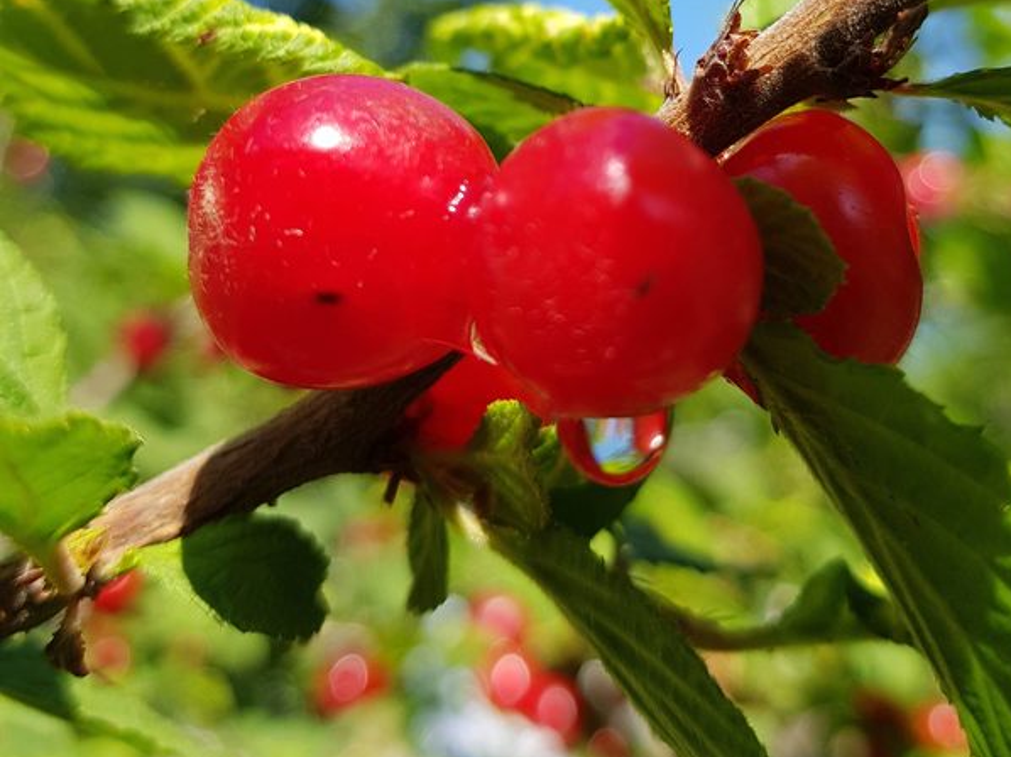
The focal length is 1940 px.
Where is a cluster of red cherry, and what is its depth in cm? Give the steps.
Position in the image: (524, 257)
Edge pixels: (190, 242), (920, 277)
Apparent span = √((920 − 190)² + (277 − 242)²) = 731 px
Physical span ≈ 2.9 cm
Depth = focal length × physical span ÷ apparent span = 1940 × 2.9 ÷ 731 = 7.7 cm
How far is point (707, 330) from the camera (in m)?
0.07
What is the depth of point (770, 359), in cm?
7.8
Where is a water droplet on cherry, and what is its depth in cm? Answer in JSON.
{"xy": [616, 445], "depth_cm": 8.4}
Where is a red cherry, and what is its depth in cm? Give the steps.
Position in the image: (335, 232)
Edge pixels: (278, 381), (393, 83)
Apparent span = √((393 − 278)² + (381 − 83)²) = 319 px
Physical span ≈ 1.3 cm
Depth = focal length × physical span ÷ apparent span = 1940 × 1.3 ÷ 319 = 7.9 cm
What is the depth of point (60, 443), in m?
0.08
